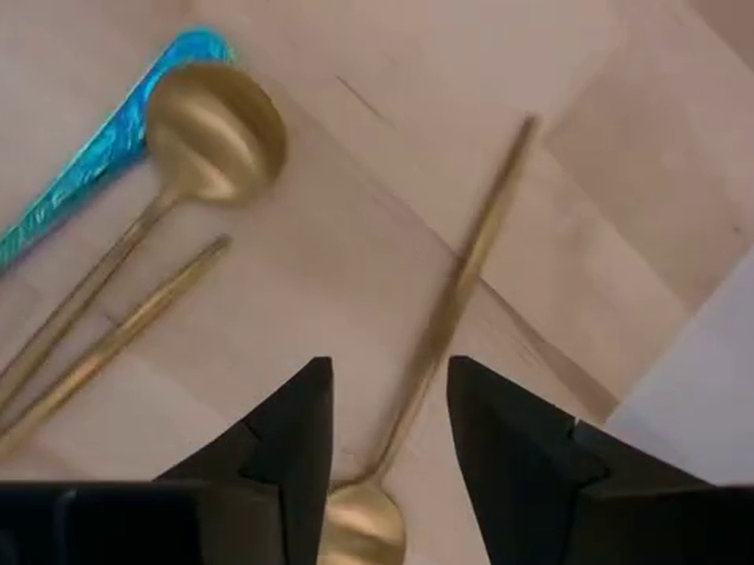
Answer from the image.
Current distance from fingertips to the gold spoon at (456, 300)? Around 74 mm.
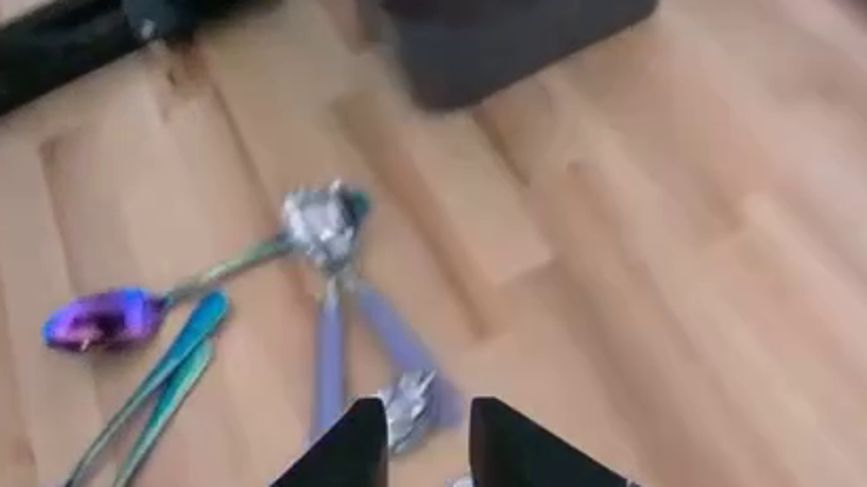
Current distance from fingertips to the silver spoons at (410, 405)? Around 244 mm.
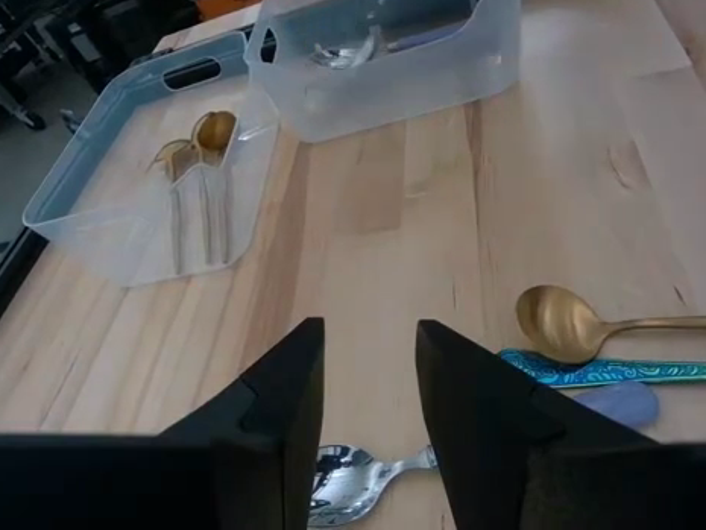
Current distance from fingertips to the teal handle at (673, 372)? Around 160 mm.
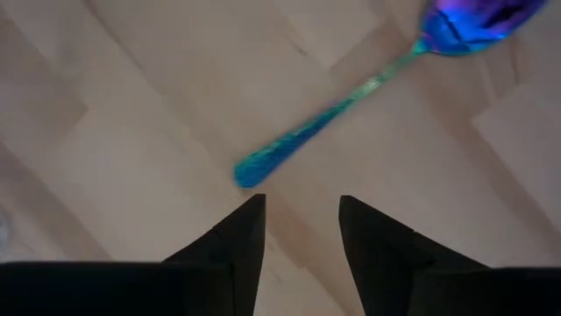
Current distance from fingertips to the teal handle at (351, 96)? Around 92 mm.
